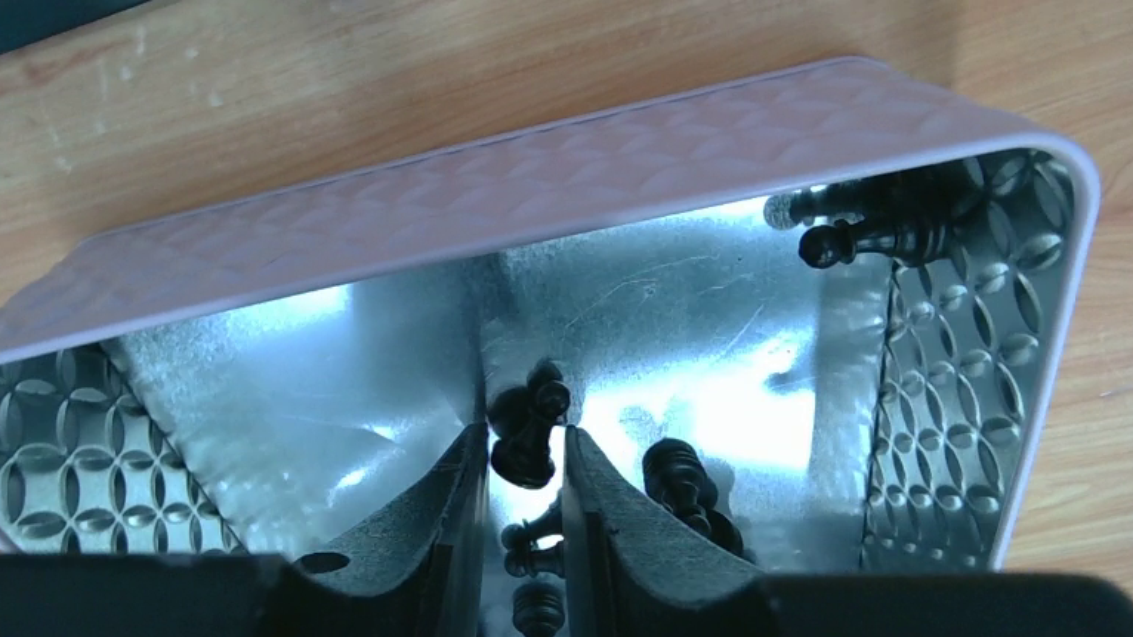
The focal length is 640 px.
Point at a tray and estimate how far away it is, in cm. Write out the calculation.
Location: (484, 185)
Edges: (18, 292), (1068, 322)
Size in pixels = √((1068 − 18)² + (322 − 292)²) = 1050 px
Real size ≈ 16.1 cm
Depth = focal length × real size / size in pixels = 640 × 16.1 / 1050 = 9.8 cm
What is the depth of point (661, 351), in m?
0.146
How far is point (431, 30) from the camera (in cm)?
11.0
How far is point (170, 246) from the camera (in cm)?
10.8
